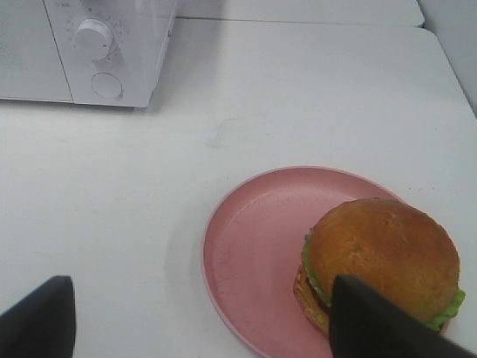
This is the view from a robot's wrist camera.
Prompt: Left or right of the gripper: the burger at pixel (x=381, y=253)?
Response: Right.

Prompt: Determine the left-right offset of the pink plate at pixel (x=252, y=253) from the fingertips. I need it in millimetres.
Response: 51 mm to the right.

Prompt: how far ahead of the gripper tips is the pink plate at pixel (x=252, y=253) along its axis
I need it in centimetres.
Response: 25.7 cm.

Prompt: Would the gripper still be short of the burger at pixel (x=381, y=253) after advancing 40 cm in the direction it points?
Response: No.

